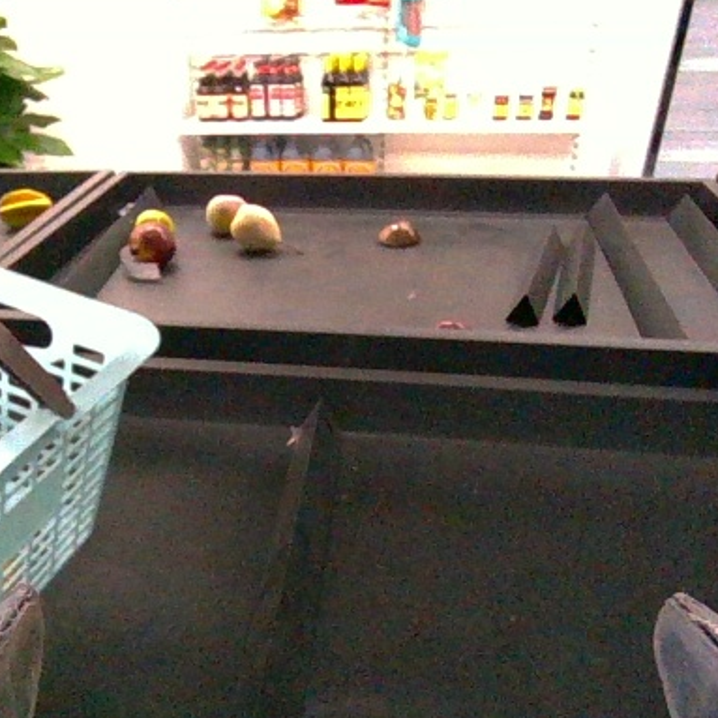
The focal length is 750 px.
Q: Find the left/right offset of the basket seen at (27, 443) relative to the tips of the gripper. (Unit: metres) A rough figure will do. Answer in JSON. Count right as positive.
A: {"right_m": -0.14}
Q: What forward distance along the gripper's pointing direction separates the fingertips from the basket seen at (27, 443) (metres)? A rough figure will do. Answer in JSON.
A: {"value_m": 0.25}
